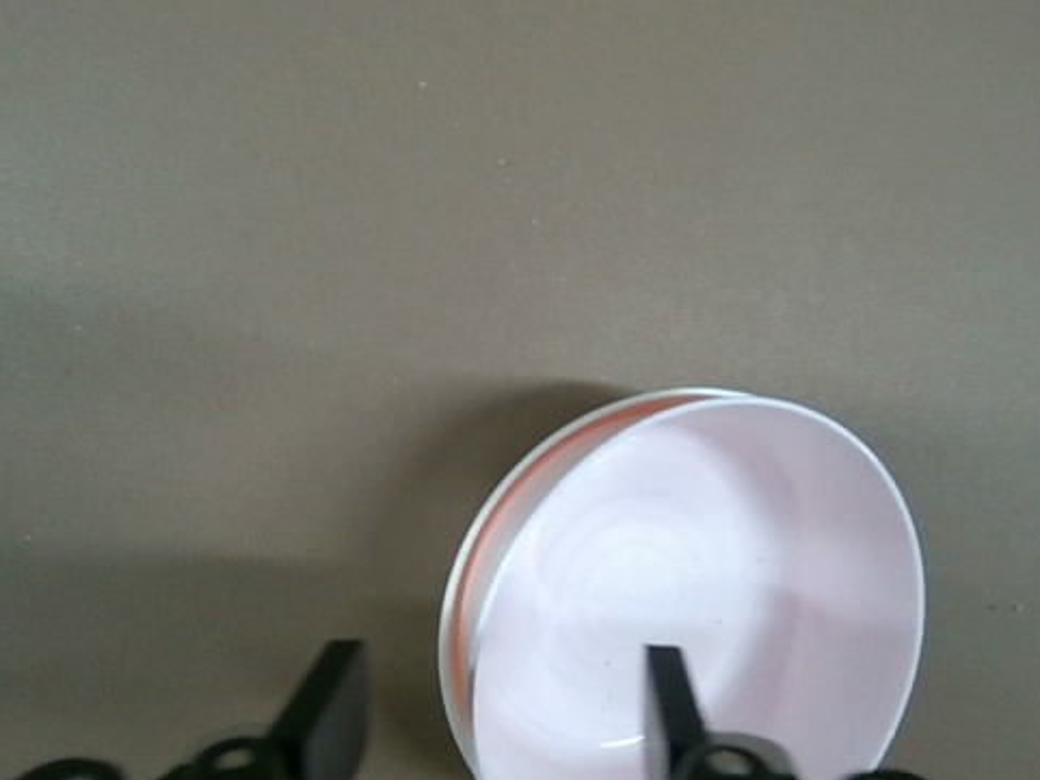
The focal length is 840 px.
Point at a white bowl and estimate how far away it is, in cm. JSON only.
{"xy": [718, 523], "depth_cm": 22.9}
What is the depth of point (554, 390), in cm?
22.8
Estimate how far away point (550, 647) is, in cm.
22.2
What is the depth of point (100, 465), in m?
0.204
